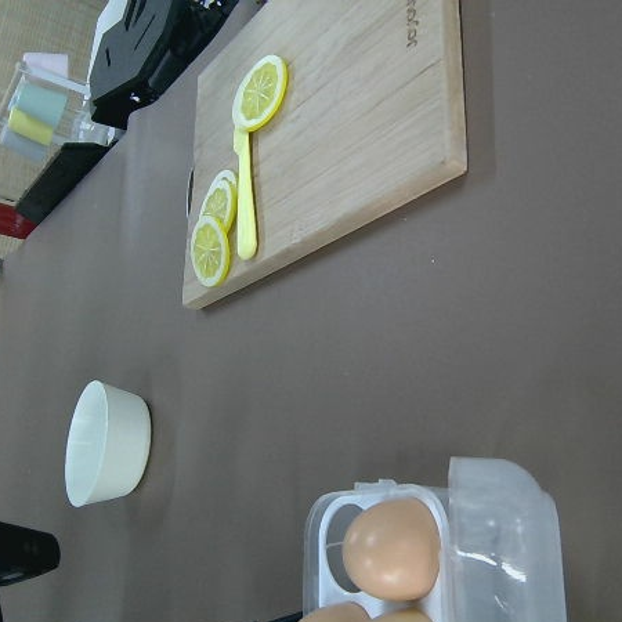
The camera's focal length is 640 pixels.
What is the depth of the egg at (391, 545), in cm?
23.3
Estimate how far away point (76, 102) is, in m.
1.432
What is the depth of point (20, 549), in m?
0.334
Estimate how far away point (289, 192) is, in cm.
45.5
